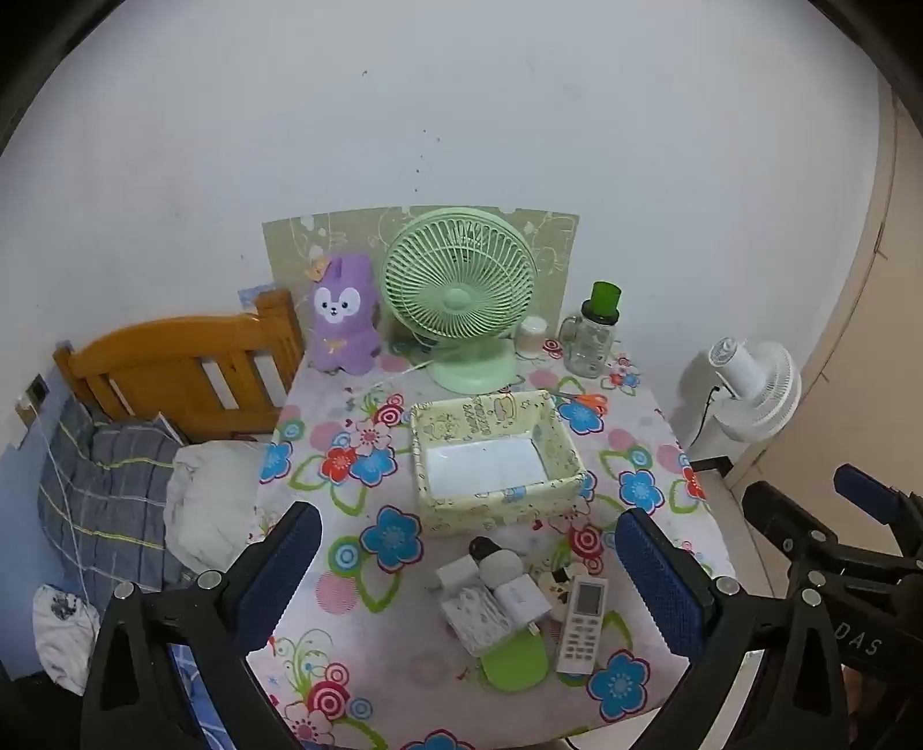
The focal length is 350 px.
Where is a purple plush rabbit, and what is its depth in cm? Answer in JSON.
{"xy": [344, 340], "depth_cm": 60.7}
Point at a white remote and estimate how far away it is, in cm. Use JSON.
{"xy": [578, 647], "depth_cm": 31.5}
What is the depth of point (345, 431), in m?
0.56
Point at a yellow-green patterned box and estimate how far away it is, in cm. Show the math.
Location: (479, 420)
Edge pixels: (490, 394), (506, 524)
Apparent size = sqrt((506 - 490)^2 + (524 - 394)^2) = 131 px
Real size: about 17.7 cm
Distance = focal length * real size / apparent size = 350 * 17.7 / 131 = 47.3 cm
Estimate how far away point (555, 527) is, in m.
0.45
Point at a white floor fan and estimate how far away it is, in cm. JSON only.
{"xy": [761, 376], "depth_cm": 65.9}
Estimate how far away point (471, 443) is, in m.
0.53
